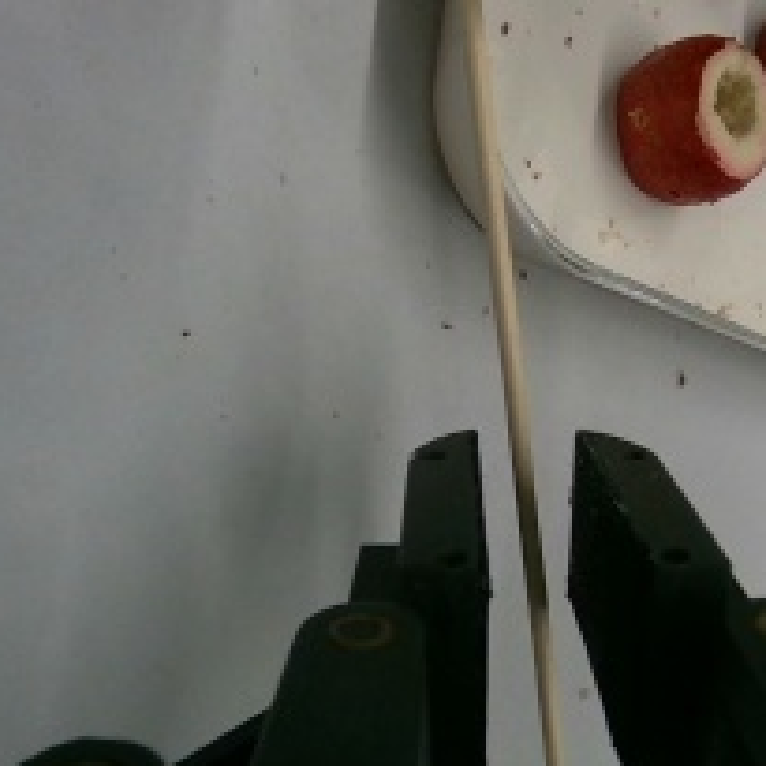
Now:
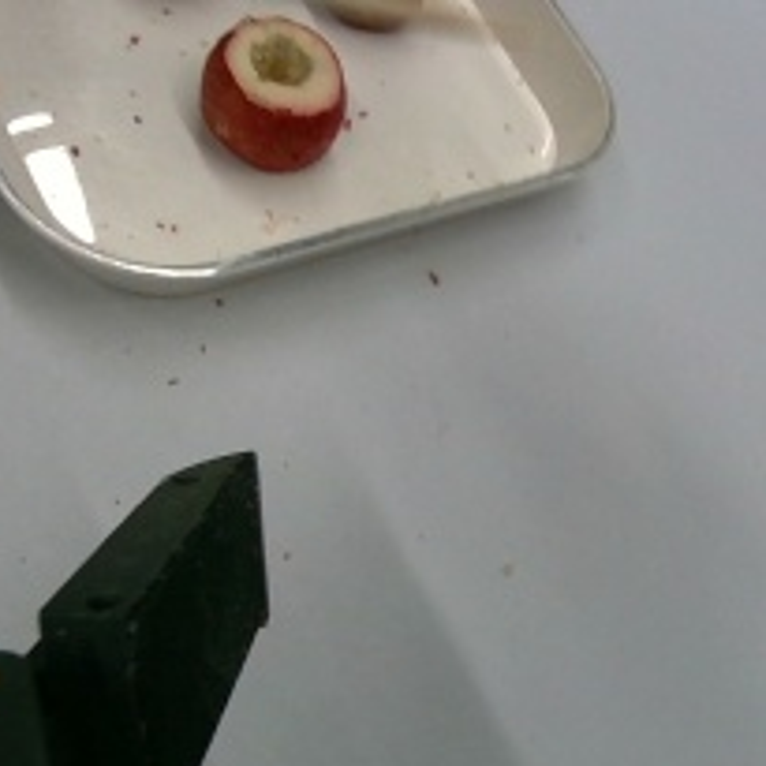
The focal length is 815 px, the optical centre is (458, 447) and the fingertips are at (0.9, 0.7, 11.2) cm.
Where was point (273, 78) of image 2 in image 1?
[718, 110]
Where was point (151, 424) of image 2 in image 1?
[406, 353]
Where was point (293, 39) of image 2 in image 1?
[755, 89]
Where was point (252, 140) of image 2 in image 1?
[660, 153]
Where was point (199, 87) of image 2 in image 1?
[645, 59]
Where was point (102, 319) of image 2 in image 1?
[426, 216]
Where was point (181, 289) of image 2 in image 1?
[507, 237]
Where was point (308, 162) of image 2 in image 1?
[674, 203]
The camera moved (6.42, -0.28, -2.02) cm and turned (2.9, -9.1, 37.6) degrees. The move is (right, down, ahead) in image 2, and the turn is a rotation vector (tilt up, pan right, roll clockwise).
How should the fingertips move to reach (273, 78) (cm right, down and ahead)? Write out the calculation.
Match in image 1: (718, 110)
Lens distortion: small
With the camera's turn undone = (718, 110) rotated by (-2.9, 9.1, -37.6) degrees = (592, 12)
Disparity in x = 592 − 273 = 319 px
Pixels from centre = 592 − 458 = 134 px
Depth = (focal length × move right − pixels from centre × move ahead) ÷ disparity = (815 × 6.42 − 134 × (-2.02)) ÷ 319 = (5232.3 − (-270.68)) ÷ 319 = 5502.98 ÷ 319 = 17.3 cm
Right of the camera = (x − centre x) × depth ÷ focal length = (273 − 458) × 17.3 ÷ 815 = -3.9 cm
Down from the camera = (y − centre y) × depth ÷ focal length = (78 − 447) × 17.3 ÷ 815 = -7.8 cm
Offset = (right, down, depth) − fingertips = (-3.9, -7.8, 17.3) − (0.9, 0.7, 11.2) = (-4.8, -8.5, 6.1) cm
Between the fingers? no
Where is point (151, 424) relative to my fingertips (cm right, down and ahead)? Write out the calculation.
Match in image 1: (406, 353)
Lens distortion: small
With the camera's turn undone = (406, 353) rotated by (-2.9, 9.1, -37.6) degrees = (493, 402)
Disparity in x = 493 − 151 = 342 px
Pixels from centre = 493 − 458 = 35 px
Depth = (focal length × move right − pixels from centre × move ahead) ÷ disparity = (815 × 6.42 − 35 × (-2.02)) ÷ 342 = (5232.3 − (-70.7)) ÷ 342 = 5303 ÷ 342 = 15.5 cm
Right of the camera = (x − centre x) × depth ÷ focal length = (151 − 458) × 15.5 ÷ 815 = -5.8 cm
Down from the camera = (y − centre y) × depth ÷ focal length = (424 − 447) × 15.5 ÷ 815 = -0.4 cm
Offset = (right, down, depth) − fingertips = (-5.8, -0.4, 15.5) − (0.9, 0.7, 11.2) = (-6.7, -1.1, 4.3) cm
Between the fingers? no
